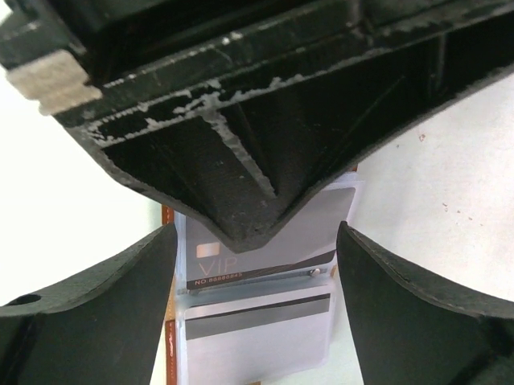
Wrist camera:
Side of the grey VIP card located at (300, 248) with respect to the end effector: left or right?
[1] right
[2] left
1
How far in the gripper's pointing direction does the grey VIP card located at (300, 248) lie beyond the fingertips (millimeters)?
14 mm
